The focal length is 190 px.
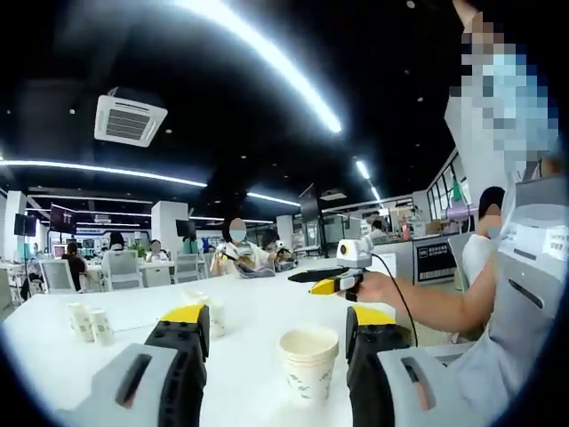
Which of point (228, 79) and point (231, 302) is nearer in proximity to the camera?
point (231, 302)

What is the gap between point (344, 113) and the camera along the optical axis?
94.35 inches

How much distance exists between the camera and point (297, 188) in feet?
17.617

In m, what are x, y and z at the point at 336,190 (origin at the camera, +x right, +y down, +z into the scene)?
(1.680, -1.012, 5.792)

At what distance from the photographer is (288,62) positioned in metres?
1.359

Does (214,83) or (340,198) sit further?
(340,198)

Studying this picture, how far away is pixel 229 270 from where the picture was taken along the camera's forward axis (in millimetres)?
1457

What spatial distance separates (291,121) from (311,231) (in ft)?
5.630

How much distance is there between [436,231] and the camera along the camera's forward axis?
249.4 cm

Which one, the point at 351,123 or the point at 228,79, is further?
the point at 351,123

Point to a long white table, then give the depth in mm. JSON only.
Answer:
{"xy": [258, 311], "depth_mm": 559}

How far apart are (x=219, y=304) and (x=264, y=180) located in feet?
14.663

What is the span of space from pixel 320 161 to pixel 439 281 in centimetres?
335.7

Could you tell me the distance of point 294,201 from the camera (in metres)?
6.114

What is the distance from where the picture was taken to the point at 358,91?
190.9 cm

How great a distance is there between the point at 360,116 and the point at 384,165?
2.214m

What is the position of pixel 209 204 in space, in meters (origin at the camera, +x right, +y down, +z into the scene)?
(-2.530, -0.621, 6.008)

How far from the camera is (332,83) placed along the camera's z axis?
1801 millimetres
